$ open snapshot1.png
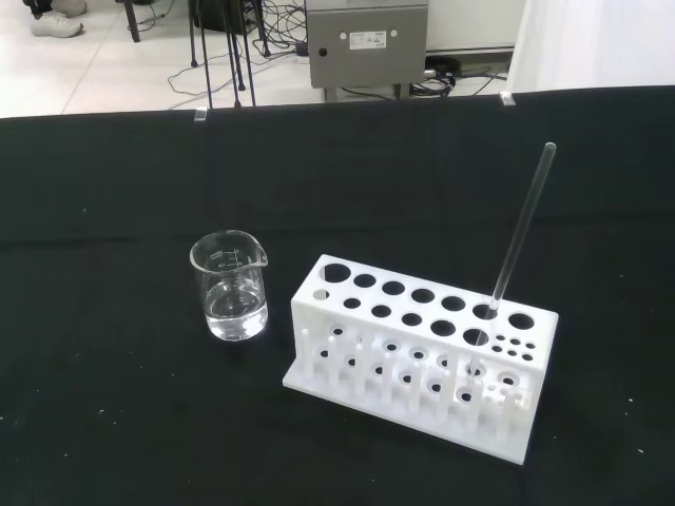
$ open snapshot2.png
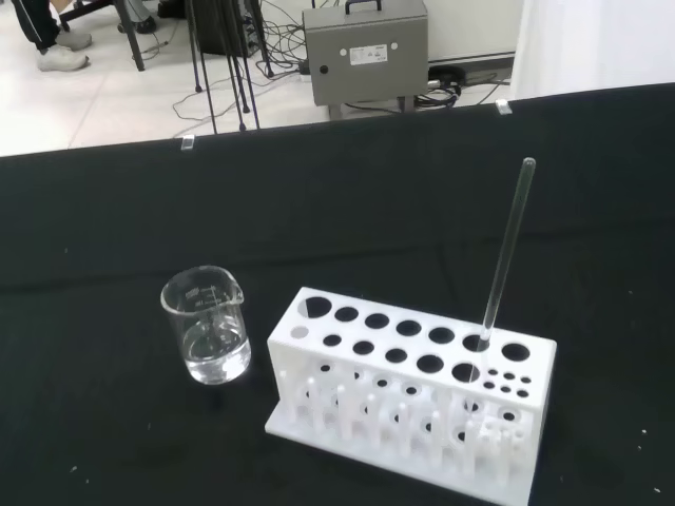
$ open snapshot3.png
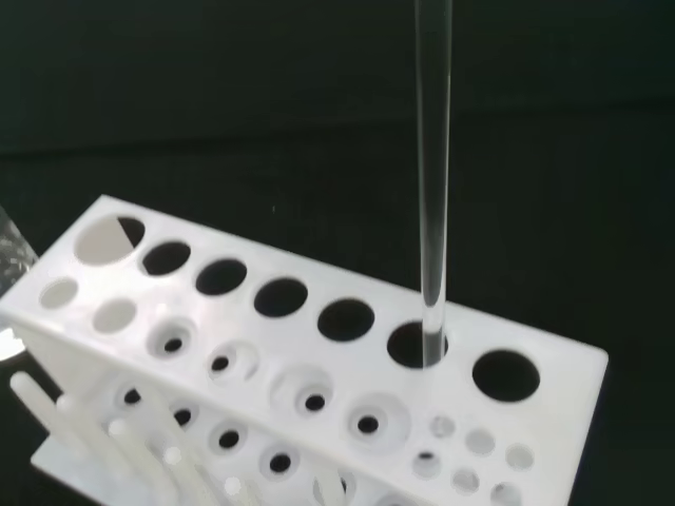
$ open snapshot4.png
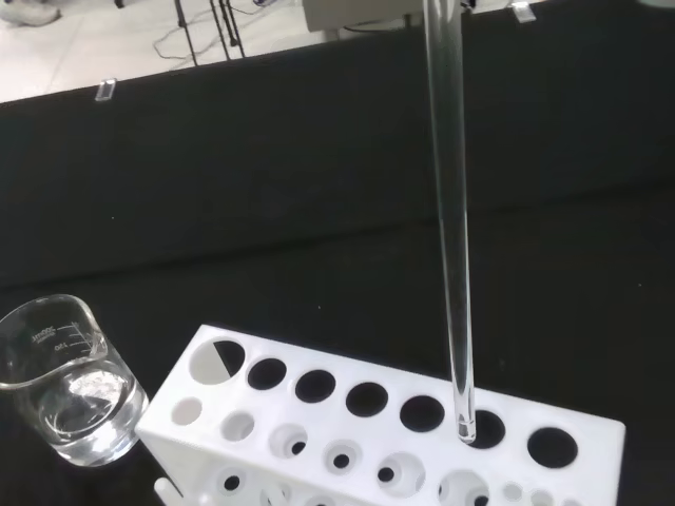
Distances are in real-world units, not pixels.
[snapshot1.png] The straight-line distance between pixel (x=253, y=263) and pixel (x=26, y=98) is 2476 mm.
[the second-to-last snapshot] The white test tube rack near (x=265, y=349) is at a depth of 233 mm.
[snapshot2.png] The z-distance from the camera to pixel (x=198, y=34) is 2900 mm.
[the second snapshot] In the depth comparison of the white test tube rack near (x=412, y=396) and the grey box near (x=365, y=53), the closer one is the white test tube rack.
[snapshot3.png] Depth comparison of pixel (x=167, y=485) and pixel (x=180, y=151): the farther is pixel (x=180, y=151).
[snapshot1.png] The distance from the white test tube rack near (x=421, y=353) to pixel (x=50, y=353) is 381 mm.
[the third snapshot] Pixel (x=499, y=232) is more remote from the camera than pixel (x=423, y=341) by 149 mm.
